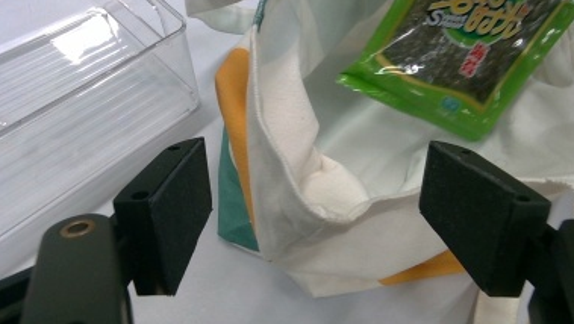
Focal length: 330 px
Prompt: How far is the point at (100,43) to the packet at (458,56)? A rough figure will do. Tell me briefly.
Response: Around 11 inches.

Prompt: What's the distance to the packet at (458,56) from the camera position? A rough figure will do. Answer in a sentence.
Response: I'd say 9 inches.

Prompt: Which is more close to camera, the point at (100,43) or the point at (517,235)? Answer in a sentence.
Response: I'd say the point at (517,235).

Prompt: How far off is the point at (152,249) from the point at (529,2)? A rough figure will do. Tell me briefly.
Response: Estimated: 10 inches.

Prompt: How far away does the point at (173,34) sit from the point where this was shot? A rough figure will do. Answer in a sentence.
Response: I'd say 8 inches.

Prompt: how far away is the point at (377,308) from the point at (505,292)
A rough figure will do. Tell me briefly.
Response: Straight line: 6 inches.

